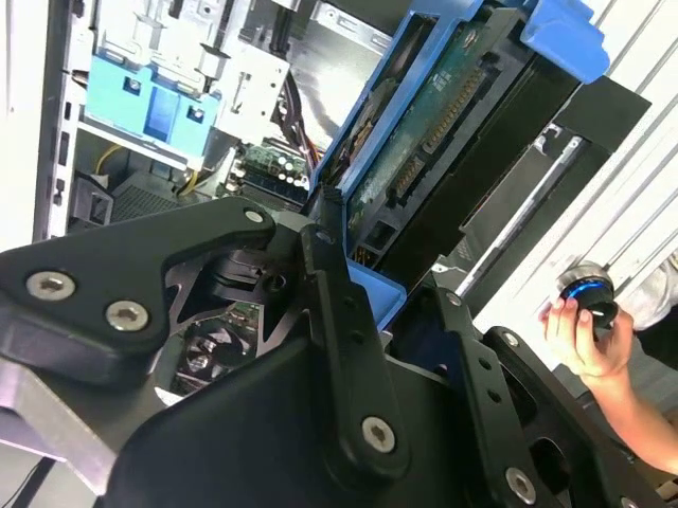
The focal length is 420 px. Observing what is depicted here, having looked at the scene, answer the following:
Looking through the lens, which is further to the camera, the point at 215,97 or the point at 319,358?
the point at 215,97

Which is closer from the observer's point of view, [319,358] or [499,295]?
[319,358]

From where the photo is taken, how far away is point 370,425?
2.54 inches

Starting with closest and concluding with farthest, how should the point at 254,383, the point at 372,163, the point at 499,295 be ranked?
the point at 254,383, the point at 372,163, the point at 499,295

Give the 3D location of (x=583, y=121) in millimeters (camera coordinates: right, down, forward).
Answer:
(158, -84, 268)

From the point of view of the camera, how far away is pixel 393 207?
121 millimetres

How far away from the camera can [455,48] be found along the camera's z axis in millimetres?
120

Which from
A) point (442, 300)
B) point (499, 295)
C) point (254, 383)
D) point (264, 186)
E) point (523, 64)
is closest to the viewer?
point (254, 383)

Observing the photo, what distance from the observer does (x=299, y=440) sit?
0.065 metres

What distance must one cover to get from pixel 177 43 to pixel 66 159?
0.397ft

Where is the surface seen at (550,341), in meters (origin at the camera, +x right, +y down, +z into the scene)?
(0.277, 0.116, 0.543)

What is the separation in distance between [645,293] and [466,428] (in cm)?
86.7

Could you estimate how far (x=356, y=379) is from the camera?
0.071 meters

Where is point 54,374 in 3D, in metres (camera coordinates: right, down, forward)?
(-0.042, 0.018, 0.062)

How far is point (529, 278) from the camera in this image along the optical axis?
54.4cm

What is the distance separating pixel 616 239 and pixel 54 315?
0.587 m

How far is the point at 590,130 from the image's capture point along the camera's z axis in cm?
27.0

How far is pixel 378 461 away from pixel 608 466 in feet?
0.191

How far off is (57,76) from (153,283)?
10.69 inches

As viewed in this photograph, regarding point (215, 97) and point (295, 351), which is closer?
point (295, 351)

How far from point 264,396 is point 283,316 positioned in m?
0.038

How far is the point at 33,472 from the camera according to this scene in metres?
1.430

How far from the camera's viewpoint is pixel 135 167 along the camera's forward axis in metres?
0.470
